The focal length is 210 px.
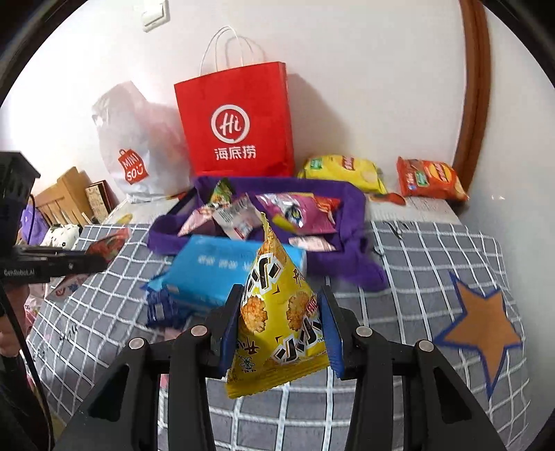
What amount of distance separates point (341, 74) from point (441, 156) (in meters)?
0.343

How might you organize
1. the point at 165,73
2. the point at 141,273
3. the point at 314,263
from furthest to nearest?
1. the point at 165,73
2. the point at 141,273
3. the point at 314,263

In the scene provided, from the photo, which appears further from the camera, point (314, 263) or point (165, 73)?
point (165, 73)

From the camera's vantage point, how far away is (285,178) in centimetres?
42.3

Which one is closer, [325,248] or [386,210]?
[325,248]

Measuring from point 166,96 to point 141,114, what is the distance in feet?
0.441

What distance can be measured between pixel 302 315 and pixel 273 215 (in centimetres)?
21.5

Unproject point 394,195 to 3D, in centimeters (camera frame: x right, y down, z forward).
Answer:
(25.0, -9.0, 42.3)

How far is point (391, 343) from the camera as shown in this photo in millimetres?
70

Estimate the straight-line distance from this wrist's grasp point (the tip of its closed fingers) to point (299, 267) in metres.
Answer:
0.091

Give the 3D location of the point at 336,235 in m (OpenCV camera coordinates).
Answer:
(0.082, -0.001, 0.316)

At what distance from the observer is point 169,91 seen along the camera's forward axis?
1.363ft

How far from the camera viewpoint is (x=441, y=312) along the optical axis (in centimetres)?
20.4

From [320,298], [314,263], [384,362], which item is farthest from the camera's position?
[314,263]

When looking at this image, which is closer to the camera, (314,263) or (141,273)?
(314,263)

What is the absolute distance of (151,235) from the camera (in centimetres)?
31.6

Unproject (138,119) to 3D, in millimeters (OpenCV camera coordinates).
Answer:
(-315, -255, 339)

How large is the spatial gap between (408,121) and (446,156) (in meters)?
0.158

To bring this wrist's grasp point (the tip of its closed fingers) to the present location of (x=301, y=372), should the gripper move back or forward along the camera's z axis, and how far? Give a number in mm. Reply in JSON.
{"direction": "back", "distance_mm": 36}

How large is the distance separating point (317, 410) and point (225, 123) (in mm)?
476

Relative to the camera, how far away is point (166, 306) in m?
0.235

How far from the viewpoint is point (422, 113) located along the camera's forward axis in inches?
14.86

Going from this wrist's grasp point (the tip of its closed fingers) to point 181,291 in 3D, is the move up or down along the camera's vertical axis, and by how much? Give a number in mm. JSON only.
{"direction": "down", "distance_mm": 24}

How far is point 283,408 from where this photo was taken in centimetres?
15.2

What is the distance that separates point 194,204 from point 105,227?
245 mm

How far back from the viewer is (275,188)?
1.412ft

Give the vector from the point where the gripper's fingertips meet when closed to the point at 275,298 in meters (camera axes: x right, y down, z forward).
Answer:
(-0.004, -0.011, -0.042)
